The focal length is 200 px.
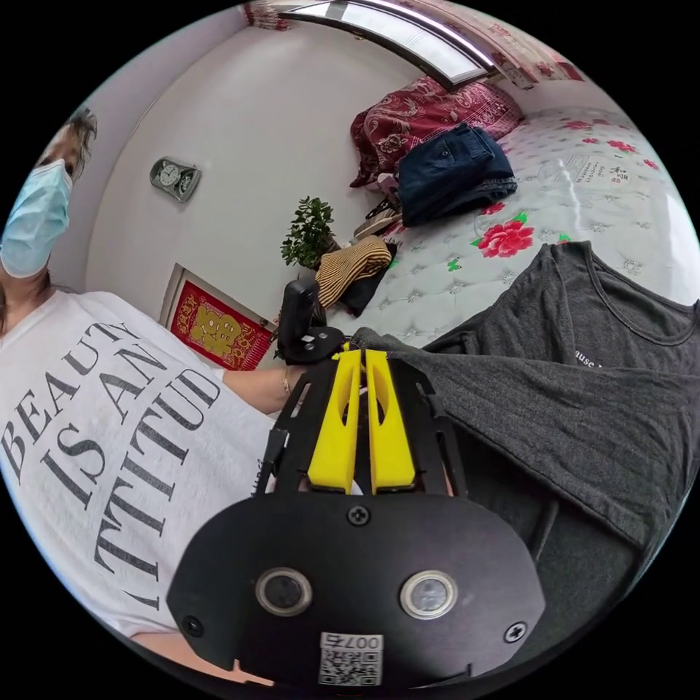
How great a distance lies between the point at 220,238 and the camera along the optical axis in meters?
1.23

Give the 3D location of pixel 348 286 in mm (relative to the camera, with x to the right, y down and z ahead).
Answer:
(-9, -263, 720)

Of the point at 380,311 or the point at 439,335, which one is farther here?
the point at 380,311

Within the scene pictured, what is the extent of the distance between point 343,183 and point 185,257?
4.472 ft

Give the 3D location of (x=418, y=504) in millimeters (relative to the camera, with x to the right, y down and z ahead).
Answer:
(18, 39, 46)

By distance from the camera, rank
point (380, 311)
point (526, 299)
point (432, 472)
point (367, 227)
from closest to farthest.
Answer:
point (432, 472) → point (526, 299) → point (380, 311) → point (367, 227)

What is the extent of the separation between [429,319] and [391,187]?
1034 millimetres

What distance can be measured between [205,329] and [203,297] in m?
0.36

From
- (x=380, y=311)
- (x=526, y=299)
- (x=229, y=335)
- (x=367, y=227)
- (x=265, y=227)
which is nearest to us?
(x=526, y=299)

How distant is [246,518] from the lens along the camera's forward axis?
0.04m

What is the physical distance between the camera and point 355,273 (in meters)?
0.69

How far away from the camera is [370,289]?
0.68m

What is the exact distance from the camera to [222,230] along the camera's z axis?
119.5 centimetres

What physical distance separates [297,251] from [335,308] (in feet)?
1.44

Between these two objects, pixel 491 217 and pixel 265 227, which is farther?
pixel 265 227

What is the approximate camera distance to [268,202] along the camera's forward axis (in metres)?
1.15

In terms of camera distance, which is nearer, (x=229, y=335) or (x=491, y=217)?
(x=491, y=217)

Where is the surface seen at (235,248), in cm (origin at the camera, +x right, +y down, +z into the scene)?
(-88.9, -84.5, 130.0)

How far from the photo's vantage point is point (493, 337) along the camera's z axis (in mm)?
252

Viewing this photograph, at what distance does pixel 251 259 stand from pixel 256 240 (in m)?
0.15

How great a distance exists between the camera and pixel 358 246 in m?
0.75

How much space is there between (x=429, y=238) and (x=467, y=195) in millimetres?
192

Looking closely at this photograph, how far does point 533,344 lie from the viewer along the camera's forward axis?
203 mm
